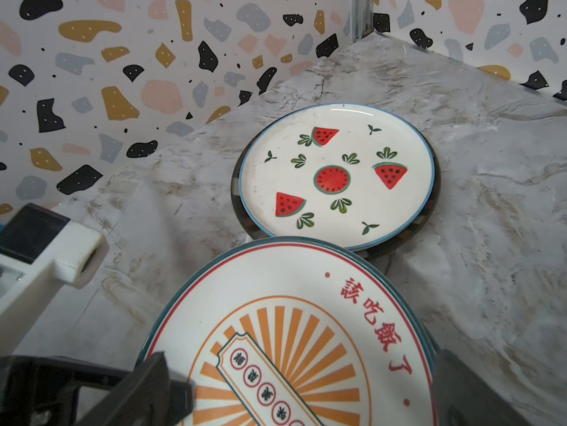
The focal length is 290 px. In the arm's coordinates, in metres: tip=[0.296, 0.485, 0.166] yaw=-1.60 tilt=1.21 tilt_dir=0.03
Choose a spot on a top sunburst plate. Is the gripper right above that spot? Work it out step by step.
Top sunburst plate: pixel (297, 303)
Going straight down, the gripper lands at: (323, 415)
Offset right in the image ~ -0.013 m
Offset up in the image ~ 0.058 m
Image right, in the arm's axes = (cos(yaw), sin(yaw)) = (cos(-1.60), sin(-1.60)) = (-0.029, -1.000)
Image up, in the arm's axes = (-sin(yaw), cos(yaw)) = (1.000, -0.029)
Move = offset right * image right + offset up * image up = -0.013 * (-0.029, -1.000) + 0.058 * (1.000, -0.029) = (0.058, 0.011) m
Target = tip + move = (0.296, 0.485) + (0.058, 0.011) = (0.354, 0.496) m
Distance to move = sqrt(0.058**2 + 0.011**2) = 0.059 m
Lined up (within 0.02 m)? 0.059 >= 0.02, so no
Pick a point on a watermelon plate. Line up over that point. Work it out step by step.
Watermelon plate: pixel (336, 176)
Going straight down, the gripper lands at: (323, 415)
Offset right in the image ~ 0.026 m
Offset up in the image ~ 0.207 m
Image right, in the arm's axes = (cos(yaw), sin(yaw)) = (cos(-1.60), sin(-1.60)) = (-0.029, -1.000)
Image up, in the arm's axes = (-sin(yaw), cos(yaw)) = (1.000, -0.029)
Move = offset right * image right + offset up * image up = 0.026 * (-0.029, -1.000) + 0.207 * (1.000, -0.029) = (0.206, -0.032) m
Target = tip + move = (0.296, 0.485) + (0.206, -0.032) = (0.502, 0.453) m
Distance to move = sqrt(0.206**2 + (-0.032)**2) = 0.208 m
Lined up already (within 0.02 m)? 0.208 >= 0.02, so no
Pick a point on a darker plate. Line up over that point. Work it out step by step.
Darker plate: pixel (428, 209)
Going straight down, the gripper lands at: (323, 415)
Offset right in the image ~ 0.105 m
Offset up in the image ~ 0.146 m
Image right, in the arm's axes = (cos(yaw), sin(yaw)) = (cos(-1.60), sin(-1.60)) = (-0.029, -1.000)
Image up, in the arm's axes = (-sin(yaw), cos(yaw)) = (1.000, -0.029)
Move = offset right * image right + offset up * image up = 0.105 * (-0.029, -1.000) + 0.146 * (1.000, -0.029) = (0.143, -0.109) m
Target = tip + move = (0.296, 0.485) + (0.143, -0.109) = (0.439, 0.376) m
Distance to move = sqrt(0.143**2 + (-0.109)**2) = 0.180 m
Lined up already (within 0.02 m)? 0.180 >= 0.02, so no
